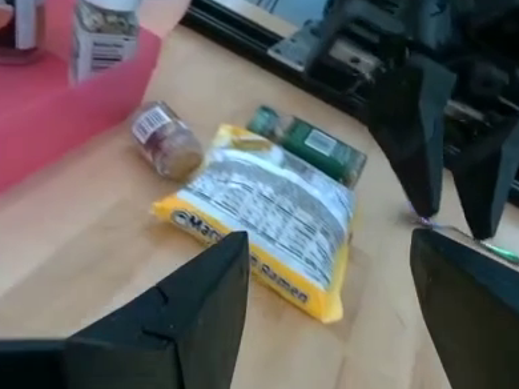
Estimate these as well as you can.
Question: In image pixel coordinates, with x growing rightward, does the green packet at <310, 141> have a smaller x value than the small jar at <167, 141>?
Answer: no

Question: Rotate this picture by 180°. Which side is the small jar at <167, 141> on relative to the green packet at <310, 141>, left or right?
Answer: right

